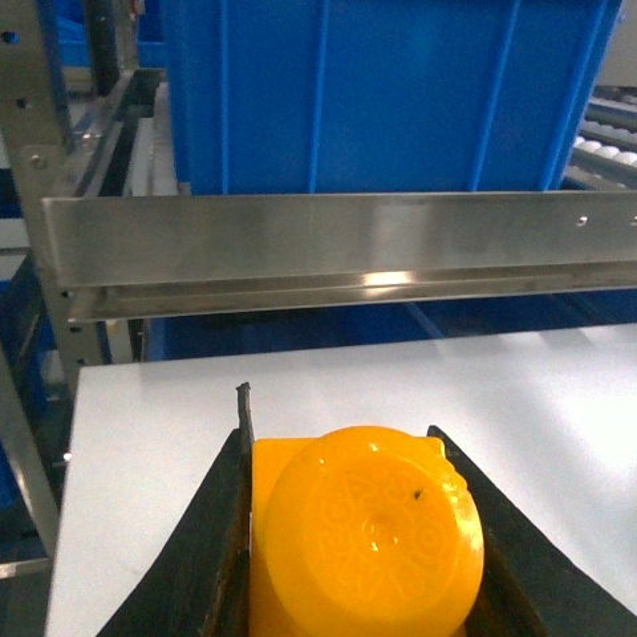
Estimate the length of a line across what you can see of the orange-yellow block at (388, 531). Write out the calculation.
Real size ≈ 3.1 cm
Endpoints: (252, 531), (482, 531)
Size in pixels = 482 − 252 = 230 px
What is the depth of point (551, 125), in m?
0.421
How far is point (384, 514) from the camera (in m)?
0.066
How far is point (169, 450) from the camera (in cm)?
43.5
